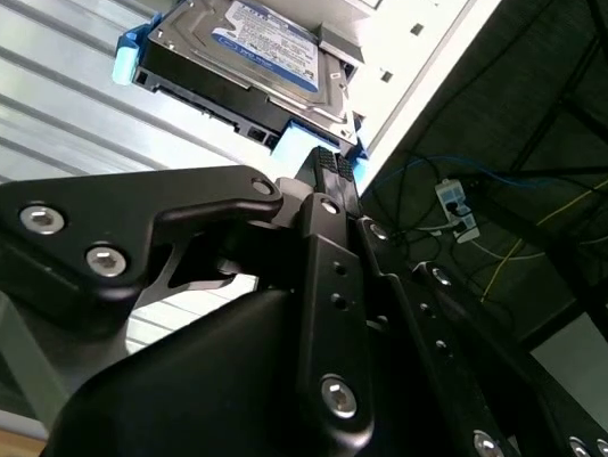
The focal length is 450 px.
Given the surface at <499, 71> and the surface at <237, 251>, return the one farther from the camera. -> The surface at <499, 71> is farther.
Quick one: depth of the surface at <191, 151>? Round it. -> 38 cm from the camera.
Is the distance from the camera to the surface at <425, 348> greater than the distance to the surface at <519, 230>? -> no
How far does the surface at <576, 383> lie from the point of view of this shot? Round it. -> Maybe 157 cm.
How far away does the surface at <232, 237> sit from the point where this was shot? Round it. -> It's 11 cm away.
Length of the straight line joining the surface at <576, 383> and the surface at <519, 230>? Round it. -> They're about 62 cm apart.
